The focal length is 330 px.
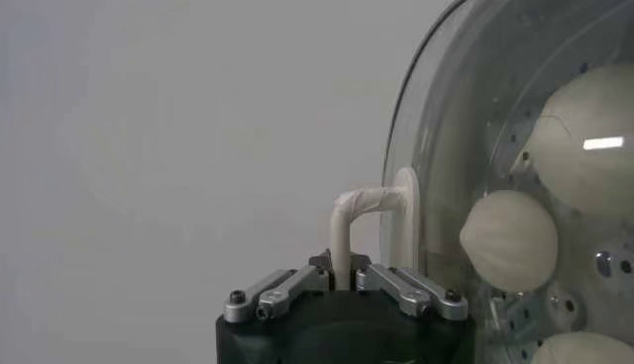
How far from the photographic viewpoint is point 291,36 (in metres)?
0.45

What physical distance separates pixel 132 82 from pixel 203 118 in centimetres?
10.9

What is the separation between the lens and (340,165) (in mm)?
453

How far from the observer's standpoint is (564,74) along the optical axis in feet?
0.67

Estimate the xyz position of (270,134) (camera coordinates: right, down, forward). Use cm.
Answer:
(-6.6, -6.8, 45.0)

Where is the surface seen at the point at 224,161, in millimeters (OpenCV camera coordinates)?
(-130, -30, 448)

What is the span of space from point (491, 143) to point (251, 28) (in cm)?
35.2

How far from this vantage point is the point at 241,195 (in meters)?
0.45

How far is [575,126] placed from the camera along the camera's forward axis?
0.14m

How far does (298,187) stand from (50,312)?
1.238 ft

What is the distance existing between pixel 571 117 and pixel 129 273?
0.50 metres

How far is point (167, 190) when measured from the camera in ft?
1.46

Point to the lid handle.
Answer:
[358, 210]

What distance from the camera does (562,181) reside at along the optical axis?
0.16 metres

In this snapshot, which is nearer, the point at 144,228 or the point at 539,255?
the point at 539,255

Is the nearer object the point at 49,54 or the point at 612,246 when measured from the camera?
the point at 612,246

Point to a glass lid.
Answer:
(436, 129)

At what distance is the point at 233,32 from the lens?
0.45 meters

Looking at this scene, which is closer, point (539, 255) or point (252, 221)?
point (539, 255)
